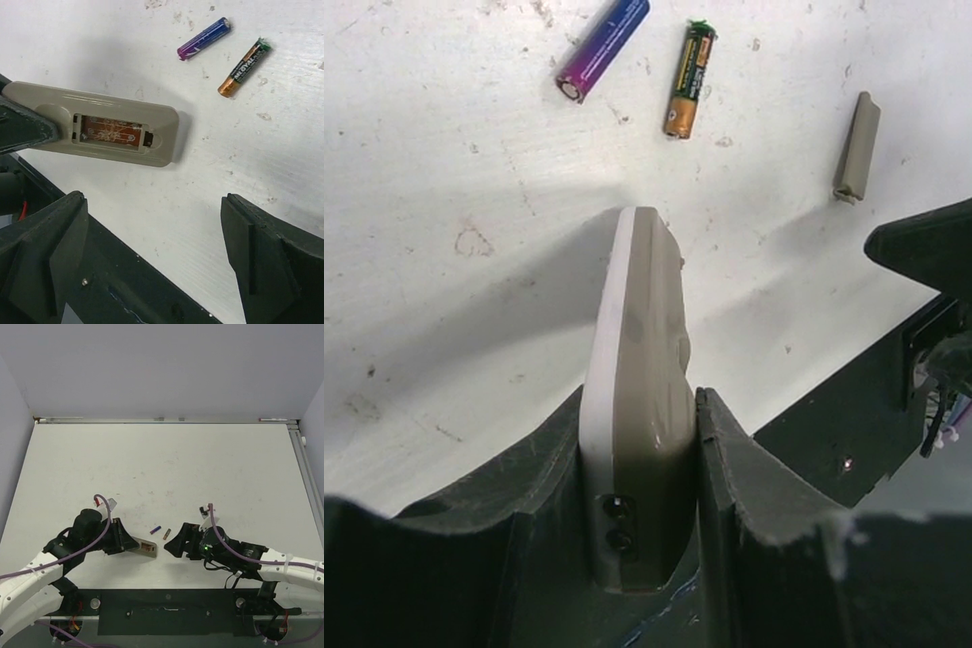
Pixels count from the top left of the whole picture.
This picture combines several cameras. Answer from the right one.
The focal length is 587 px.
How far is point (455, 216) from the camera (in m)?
0.178
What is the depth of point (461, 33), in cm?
16.6
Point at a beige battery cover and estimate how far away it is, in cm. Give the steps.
Location: (856, 146)
Endpoints: (846, 201), (869, 92)
Apparent size = √((869 − 846)² + (201 − 92)²) = 111 px
Actual size ≈ 6.0 cm
Depth = focal length × actual size / apparent size = 587 × 6.0 / 111 = 31.7 cm
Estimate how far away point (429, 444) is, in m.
0.190
